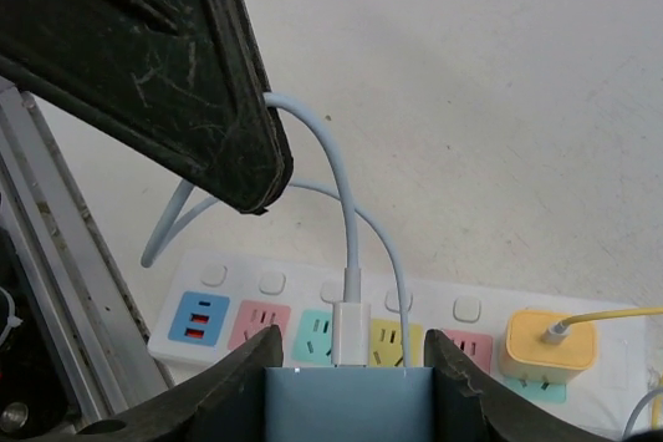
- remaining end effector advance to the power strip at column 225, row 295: 11.6 cm.
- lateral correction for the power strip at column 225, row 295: Left.
